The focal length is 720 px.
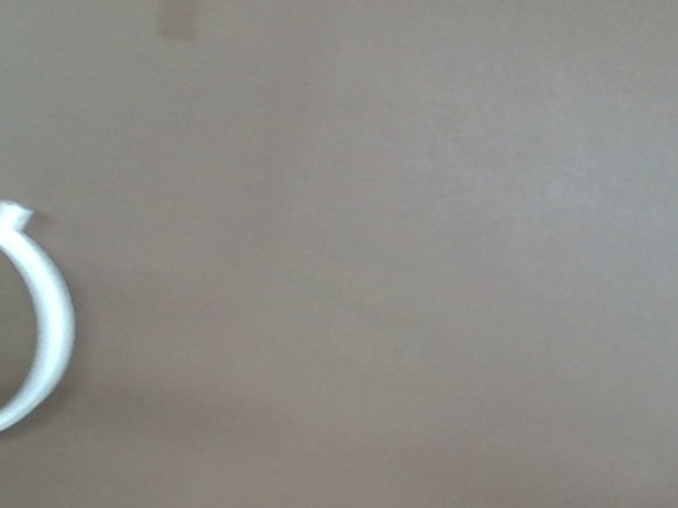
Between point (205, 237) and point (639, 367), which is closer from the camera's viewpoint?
point (205, 237)

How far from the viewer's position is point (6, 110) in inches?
19.16

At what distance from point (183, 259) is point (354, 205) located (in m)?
0.12

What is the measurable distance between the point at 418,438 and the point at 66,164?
314mm

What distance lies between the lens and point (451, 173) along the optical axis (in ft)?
1.69

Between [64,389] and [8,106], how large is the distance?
19.4 centimetres

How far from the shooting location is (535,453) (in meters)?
0.54

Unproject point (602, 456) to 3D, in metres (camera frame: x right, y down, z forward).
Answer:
(0.205, 0.158, 0.544)

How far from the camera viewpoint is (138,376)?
1.670 feet

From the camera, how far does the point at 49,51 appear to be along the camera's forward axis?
0.48 m

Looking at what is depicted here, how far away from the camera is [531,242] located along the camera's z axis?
0.52 meters

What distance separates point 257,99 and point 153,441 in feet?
0.83

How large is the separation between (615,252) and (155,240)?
1.085 ft

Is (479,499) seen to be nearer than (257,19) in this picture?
No

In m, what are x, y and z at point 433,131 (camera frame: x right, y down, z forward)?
(0.065, -0.084, 0.511)

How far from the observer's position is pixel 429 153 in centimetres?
51.2

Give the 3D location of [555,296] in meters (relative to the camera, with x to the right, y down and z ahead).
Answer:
(0.160, 0.032, 0.529)

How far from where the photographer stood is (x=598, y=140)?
521 mm

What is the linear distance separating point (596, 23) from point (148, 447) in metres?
0.44

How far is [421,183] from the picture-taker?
20.20 inches

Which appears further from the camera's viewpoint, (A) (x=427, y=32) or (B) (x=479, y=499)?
(B) (x=479, y=499)
